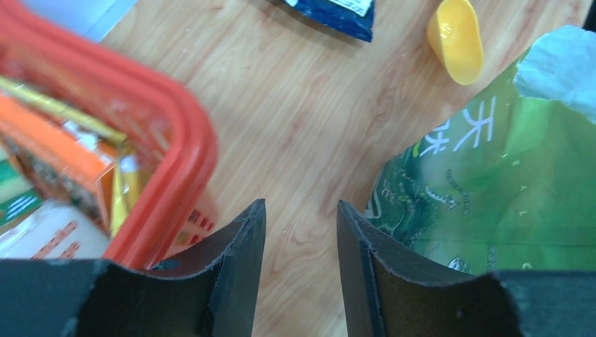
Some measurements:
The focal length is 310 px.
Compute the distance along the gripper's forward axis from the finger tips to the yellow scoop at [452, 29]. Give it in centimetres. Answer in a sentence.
Along the tool axis, the yellow scoop at [452, 29] sits beyond the tool tip by 30.0 cm.
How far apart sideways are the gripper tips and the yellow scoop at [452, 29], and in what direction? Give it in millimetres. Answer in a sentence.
For the fingers to line up with the yellow scoop at [452, 29], the hand should shift 189 mm to the right.
